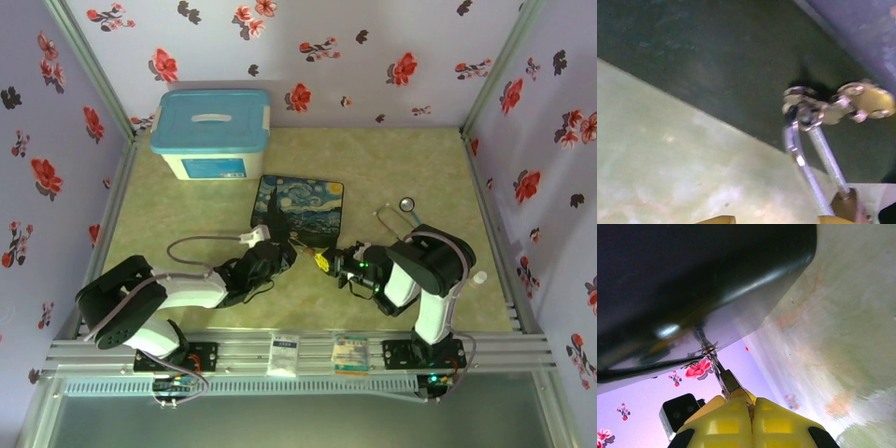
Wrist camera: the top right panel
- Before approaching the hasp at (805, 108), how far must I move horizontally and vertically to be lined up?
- 0.009 m right, 0.024 m up
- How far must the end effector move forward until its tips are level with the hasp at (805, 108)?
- 0.020 m
